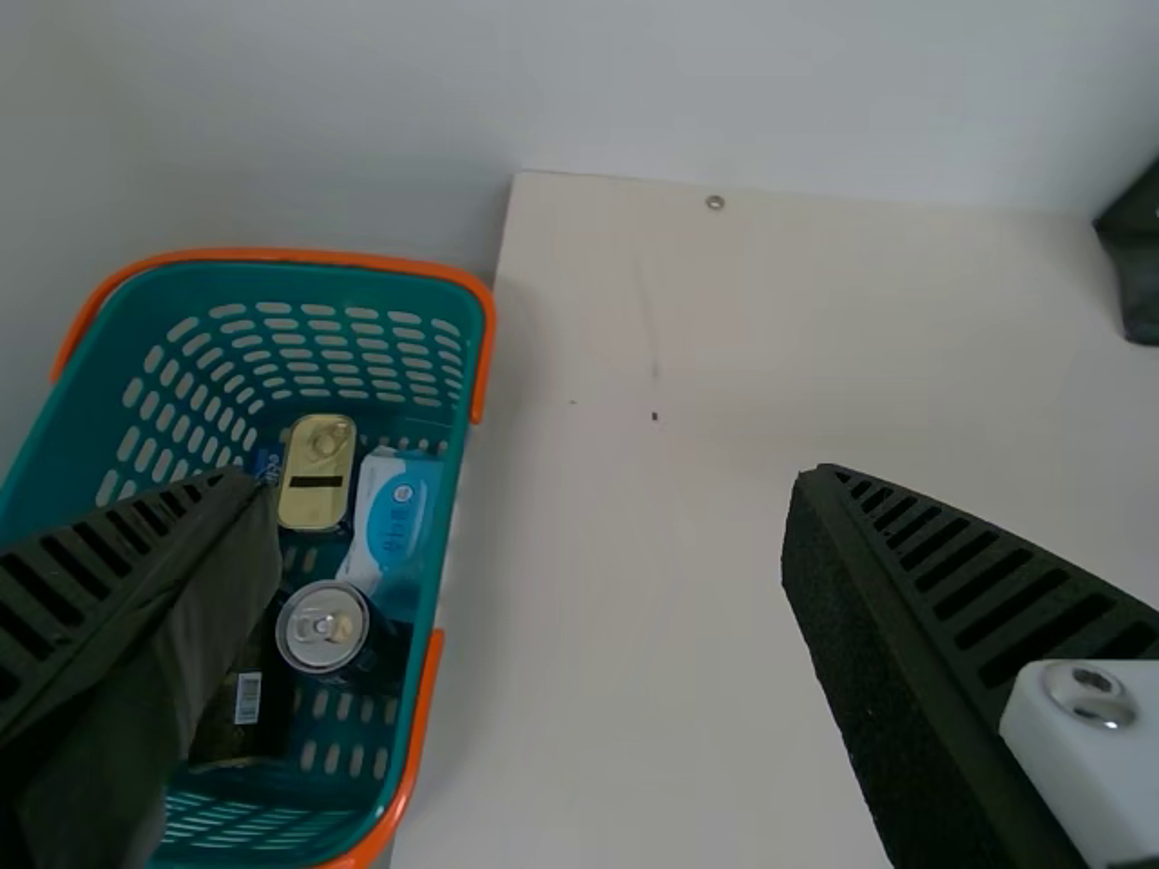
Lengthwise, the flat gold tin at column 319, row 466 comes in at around 100 mm.
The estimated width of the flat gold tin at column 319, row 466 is 55 mm.
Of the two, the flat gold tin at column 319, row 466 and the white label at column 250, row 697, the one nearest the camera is the white label.
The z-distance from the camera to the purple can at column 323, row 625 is 414 mm.
